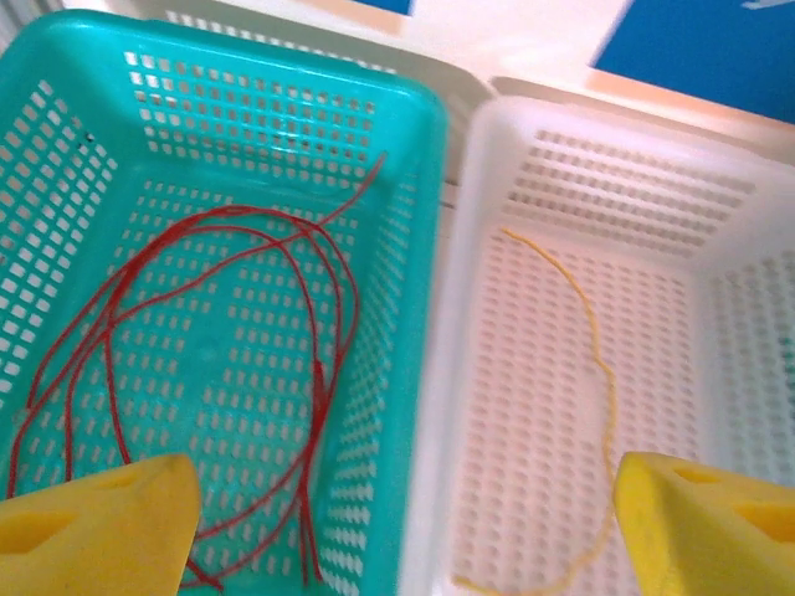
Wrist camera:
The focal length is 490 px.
Prompt: With the camera held level facing north, which way from centre lies the teal basket at (139, 124), west or east?
Response: west

Prompt: Pulling the teal basket at (139, 124) to centre it in the picture: is the leading edge its left or right side?
Response: right

